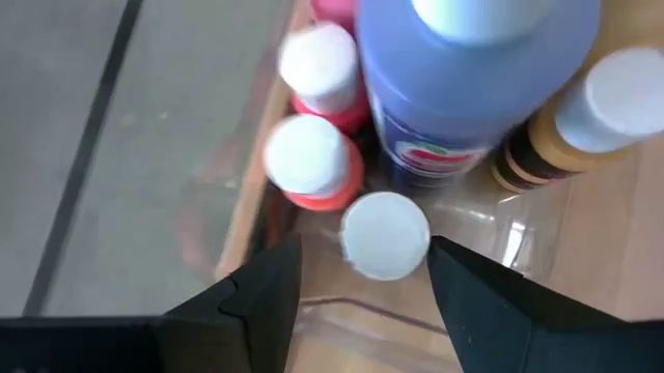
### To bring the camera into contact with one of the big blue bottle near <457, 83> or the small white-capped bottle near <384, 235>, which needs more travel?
the small white-capped bottle

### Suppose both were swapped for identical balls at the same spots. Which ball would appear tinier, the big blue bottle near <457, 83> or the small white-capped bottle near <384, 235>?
the small white-capped bottle

